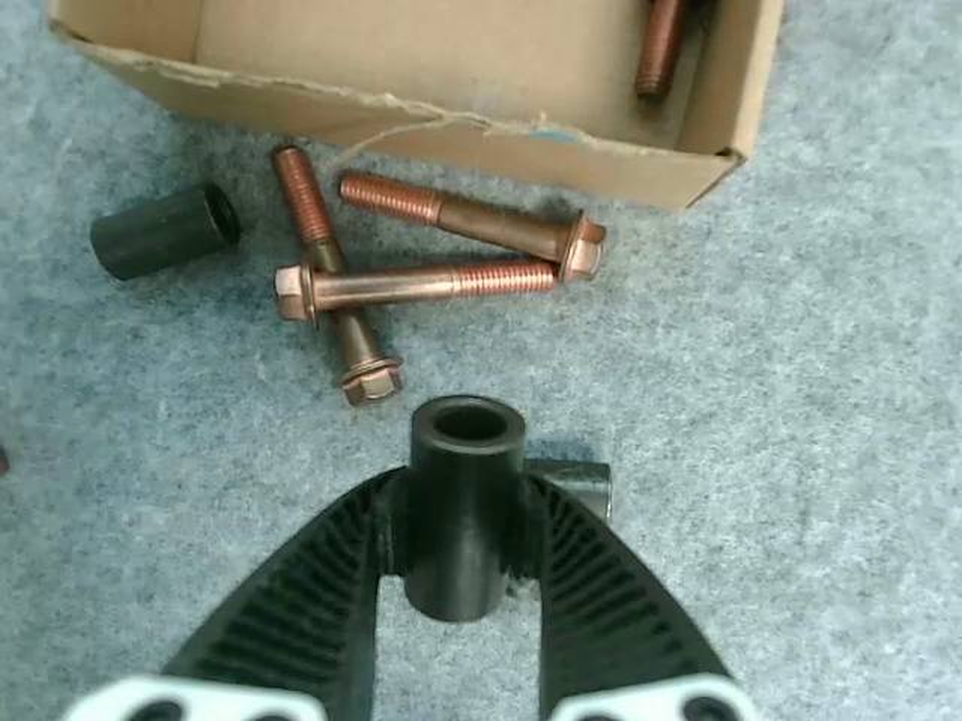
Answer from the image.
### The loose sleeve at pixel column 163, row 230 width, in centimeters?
The width across the loose sleeve at pixel column 163, row 230 works out to 1.8 centimeters.

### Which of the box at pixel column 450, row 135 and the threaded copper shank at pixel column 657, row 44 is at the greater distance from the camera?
Of the two, the box at pixel column 450, row 135 and the threaded copper shank at pixel column 657, row 44, the farther is the threaded copper shank.

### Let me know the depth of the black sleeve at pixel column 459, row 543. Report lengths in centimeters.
The distance between the lens and the black sleeve at pixel column 459, row 543 is 11.0 centimeters.

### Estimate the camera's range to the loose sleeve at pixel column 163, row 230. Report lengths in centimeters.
The loose sleeve at pixel column 163, row 230 lies at roughly 18.5 centimeters from the camera.

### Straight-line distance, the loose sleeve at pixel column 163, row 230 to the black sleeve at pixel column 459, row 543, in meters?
The loose sleeve at pixel column 163, row 230 and the black sleeve at pixel column 459, row 543 are 0.130 meters apart.

